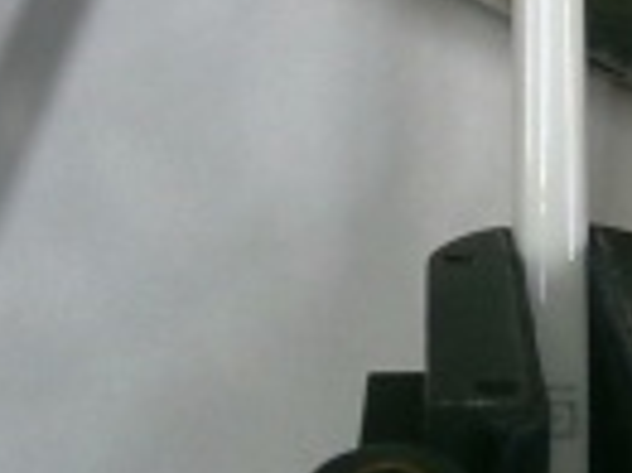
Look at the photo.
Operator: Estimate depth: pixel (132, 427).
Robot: Roughly 4.9 in.
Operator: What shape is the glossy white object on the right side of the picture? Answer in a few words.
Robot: Long, straight and narrow
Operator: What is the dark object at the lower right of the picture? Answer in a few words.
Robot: Part of a gripper
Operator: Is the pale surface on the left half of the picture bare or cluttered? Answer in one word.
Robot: Bare
